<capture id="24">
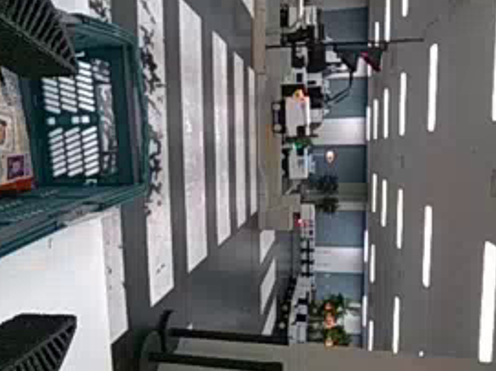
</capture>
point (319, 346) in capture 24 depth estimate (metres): 3.08
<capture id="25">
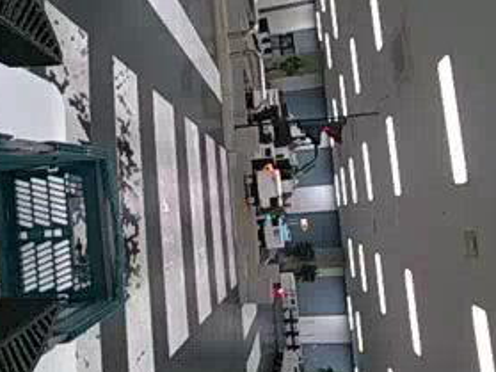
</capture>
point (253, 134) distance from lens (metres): 6.89
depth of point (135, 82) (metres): 2.90
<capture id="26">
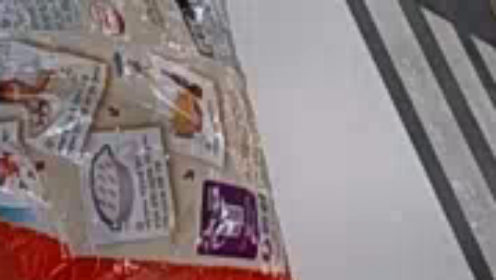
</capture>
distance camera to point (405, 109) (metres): 3.08
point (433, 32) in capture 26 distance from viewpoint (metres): 4.17
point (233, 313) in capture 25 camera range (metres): 5.87
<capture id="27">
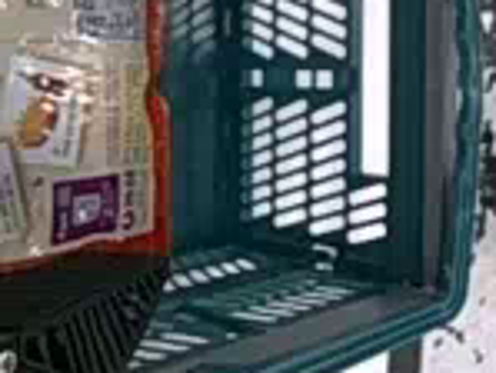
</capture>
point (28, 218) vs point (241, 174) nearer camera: point (28, 218)
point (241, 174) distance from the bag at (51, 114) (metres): 0.13
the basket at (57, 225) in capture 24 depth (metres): 0.36
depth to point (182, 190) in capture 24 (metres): 3.20
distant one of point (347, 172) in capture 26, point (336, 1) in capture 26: point (336, 1) in capture 26
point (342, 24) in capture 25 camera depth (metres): 9.80
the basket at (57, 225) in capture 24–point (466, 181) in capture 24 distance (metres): 5.04
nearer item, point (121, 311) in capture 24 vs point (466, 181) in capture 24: point (121, 311) in capture 24
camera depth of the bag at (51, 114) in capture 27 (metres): 0.31
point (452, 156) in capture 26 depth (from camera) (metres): 3.26
